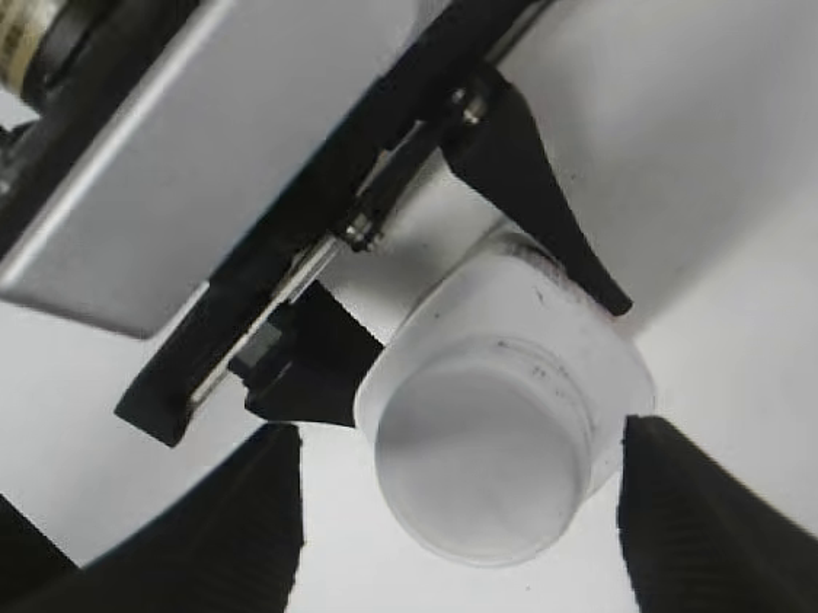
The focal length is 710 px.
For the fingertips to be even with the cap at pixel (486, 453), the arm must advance 0.005 m.
